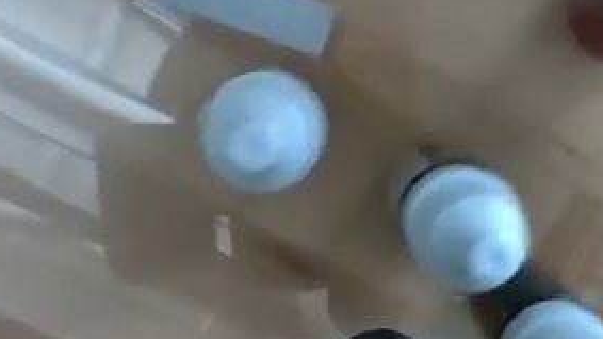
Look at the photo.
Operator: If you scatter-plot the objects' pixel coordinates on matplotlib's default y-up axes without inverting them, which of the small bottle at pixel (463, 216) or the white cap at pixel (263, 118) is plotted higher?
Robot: the small bottle
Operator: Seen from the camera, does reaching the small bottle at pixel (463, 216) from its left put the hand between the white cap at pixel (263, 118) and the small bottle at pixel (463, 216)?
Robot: yes
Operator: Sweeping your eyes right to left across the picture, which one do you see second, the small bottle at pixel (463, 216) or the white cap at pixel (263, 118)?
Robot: the white cap
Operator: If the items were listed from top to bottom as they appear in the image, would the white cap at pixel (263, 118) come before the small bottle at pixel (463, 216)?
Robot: yes
